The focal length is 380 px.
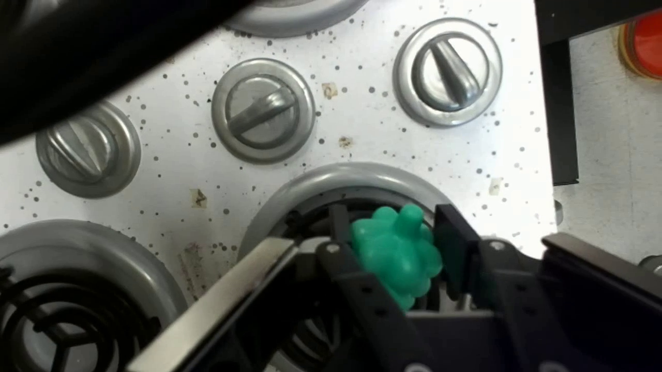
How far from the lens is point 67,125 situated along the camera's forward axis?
0.646ft

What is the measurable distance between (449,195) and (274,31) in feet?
0.411

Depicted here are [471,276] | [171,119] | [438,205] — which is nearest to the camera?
[471,276]

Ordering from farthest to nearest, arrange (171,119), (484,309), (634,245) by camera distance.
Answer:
(634,245) → (171,119) → (484,309)

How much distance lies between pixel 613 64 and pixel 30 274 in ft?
3.149

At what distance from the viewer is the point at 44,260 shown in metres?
0.210

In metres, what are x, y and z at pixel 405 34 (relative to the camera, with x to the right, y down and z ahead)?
(0.038, -0.077, 0.193)

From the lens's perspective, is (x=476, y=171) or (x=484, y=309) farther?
(x=476, y=171)

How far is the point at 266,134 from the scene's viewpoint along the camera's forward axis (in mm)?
193

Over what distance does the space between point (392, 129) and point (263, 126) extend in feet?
0.222

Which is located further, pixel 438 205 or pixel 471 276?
pixel 438 205

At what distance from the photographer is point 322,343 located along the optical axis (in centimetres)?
21.0

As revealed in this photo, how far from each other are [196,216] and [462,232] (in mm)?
144

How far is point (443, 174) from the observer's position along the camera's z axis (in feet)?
0.675

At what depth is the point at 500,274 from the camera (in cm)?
10.3

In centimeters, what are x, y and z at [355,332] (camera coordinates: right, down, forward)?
(0.6, 3.3, 8.6)

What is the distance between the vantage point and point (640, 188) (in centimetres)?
80.3

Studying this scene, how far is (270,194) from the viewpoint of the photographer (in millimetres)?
210

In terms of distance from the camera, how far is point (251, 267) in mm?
113

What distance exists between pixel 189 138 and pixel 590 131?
2.772ft

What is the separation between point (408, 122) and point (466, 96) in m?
0.031

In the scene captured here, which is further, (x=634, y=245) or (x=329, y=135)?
(x=634, y=245)

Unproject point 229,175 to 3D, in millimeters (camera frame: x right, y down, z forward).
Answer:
(-55, -6, 209)
